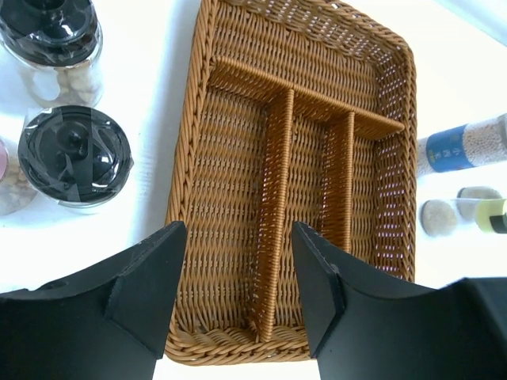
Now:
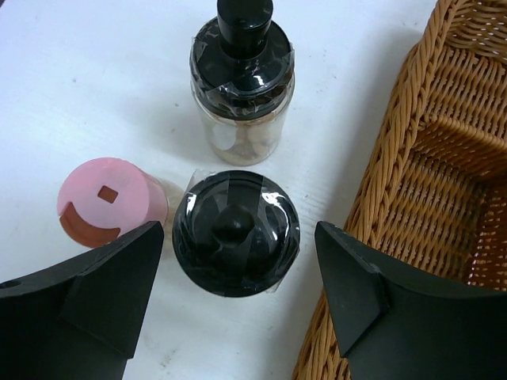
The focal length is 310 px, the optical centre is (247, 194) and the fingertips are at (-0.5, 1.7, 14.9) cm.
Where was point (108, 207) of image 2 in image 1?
out of view
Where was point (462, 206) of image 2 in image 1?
[255, 124]
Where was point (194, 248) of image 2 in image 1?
[44, 171]
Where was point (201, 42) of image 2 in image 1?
out of view
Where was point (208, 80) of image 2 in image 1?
[17, 29]
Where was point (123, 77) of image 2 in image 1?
out of view
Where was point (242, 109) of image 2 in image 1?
[58, 55]
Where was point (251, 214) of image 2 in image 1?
[85, 128]
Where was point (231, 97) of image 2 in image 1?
[45, 45]
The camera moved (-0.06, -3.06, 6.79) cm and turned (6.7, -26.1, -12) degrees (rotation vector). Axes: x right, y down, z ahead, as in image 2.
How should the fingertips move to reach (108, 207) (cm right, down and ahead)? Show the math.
In image 1: out of view, so can't triangulate
Depth by eye ≈ 15.1 cm
Right of the camera = (x - centre x) × depth / focal length = (108 - 247) × 15.1 / 310 = -6.8 cm
Down from the camera = (y - centre y) × depth / focal length = (207 - 194) × 15.1 / 310 = 0.6 cm
From the fingertips = (right, down, depth) - fingertips = (-6.8, 0.6, 15.1) - (-0.5, 1.7, 14.9) = (-6.3, -1.1, 0.2) cm
Would closing now pinch that exact spot? no
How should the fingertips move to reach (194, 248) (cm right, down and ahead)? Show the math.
In image 1: (44, 171)
Lens distortion: small
Corrected for the turn = (44, 171) rotated by (-6.7, 26.1, 12) degrees = (212, 187)
Parallax in y = 187 - 248 = -61 px
Pixels from centre = 187 - 194 = -7 px
Depth = (focal length × move down - pixels from centre × move ahead) / parallax = (310 × (-3.06) - (-7) × 6.79) / (-61) = (-948.6 - (-47.53)) / (-61) = -901.07 / (-61) = 14.8 cm
Right of the camera = (x - centre x) × depth / focal length = (194 - 247) × 14.8 / 310 = -2.5 cm
Down from the camera = (y - centre y) × depth / focal length = (248 - 194) × 14.8 / 310 = 2.6 cm
From the fingertips = (right, down, depth) - fingertips = (-2.5, 2.6, 14.8) - (-0.5, 1.7, 14.9) = (-2.0, 0.9, -0.1) cm
Would closing now pinch that exact spot? maybe
